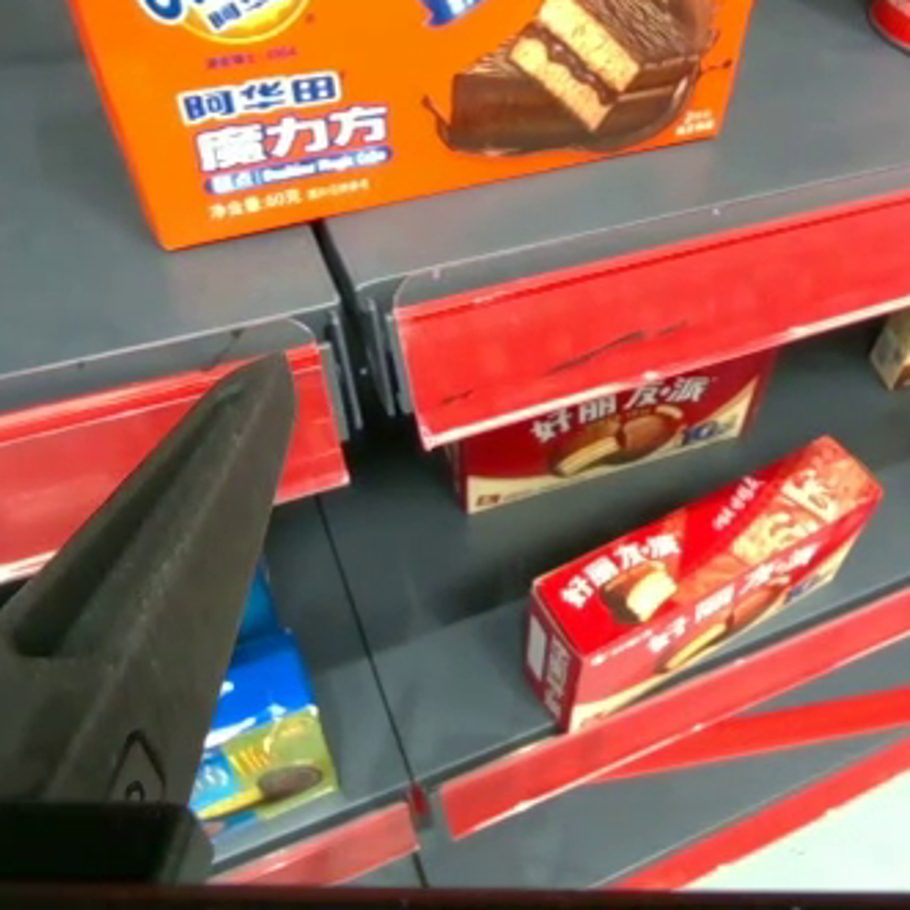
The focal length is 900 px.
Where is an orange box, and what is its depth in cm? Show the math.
Pixel: (408, 59)
Opposite edges: (100, 85), (732, 85)
Size in pixels = 732 - 100 = 632 px
Actual size ≈ 17.5 cm
Depth = focal length * actual size / size in pixels = 900 * 17.5 / 632 = 24.9 cm
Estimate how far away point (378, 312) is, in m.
0.240
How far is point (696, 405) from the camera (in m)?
0.697
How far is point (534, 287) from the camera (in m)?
0.248
